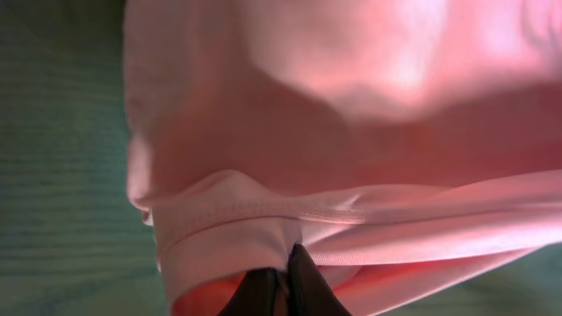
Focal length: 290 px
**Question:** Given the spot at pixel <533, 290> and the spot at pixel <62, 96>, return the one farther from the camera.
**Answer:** spot at pixel <533, 290>

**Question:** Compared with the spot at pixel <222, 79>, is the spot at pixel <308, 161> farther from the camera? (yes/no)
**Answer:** Yes.

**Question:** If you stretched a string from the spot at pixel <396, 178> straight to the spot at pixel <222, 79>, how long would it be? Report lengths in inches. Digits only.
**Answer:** 4.4

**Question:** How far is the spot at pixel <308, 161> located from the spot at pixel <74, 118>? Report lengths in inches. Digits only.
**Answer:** 4.2

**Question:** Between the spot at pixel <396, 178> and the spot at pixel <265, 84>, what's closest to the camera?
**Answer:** spot at pixel <265, 84>

